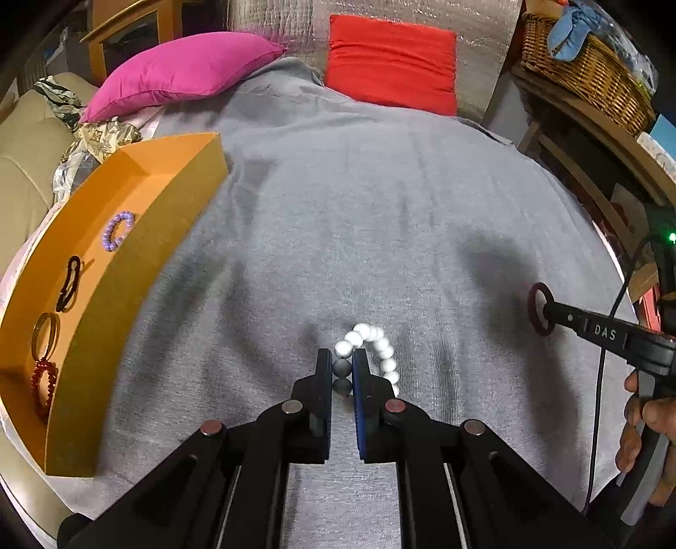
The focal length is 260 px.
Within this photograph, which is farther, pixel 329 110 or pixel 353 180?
pixel 329 110

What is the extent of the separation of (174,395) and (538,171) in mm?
696

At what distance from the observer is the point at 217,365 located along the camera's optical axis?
163 millimetres

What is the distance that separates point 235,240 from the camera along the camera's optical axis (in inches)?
9.09

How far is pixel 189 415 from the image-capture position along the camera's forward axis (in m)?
0.14

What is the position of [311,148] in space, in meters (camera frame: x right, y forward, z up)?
(-0.037, 0.325, 0.200)

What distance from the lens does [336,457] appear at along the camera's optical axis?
0.14m

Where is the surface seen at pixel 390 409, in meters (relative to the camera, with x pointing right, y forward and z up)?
(0.017, 0.074, -0.037)

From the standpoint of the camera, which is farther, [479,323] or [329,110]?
[329,110]

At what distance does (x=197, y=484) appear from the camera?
0.04 m

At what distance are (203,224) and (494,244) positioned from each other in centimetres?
30.1

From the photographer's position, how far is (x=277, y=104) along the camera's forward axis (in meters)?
0.39

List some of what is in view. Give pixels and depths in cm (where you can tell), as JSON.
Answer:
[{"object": "beige sofa", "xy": [25, 169]}, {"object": "grey cloth", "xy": [359, 203], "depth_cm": 26.0}, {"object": "black tie", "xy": [70, 283]}, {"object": "hair tie", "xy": [540, 309]}, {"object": "wicker basket", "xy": [592, 72]}, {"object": "red cushion", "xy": [393, 63]}]

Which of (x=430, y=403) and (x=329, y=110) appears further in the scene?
(x=329, y=110)

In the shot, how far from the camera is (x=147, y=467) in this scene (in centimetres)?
11.2

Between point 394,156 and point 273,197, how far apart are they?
18.9 centimetres

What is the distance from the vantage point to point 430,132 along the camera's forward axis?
407 millimetres

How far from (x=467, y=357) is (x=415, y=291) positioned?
6.8cm
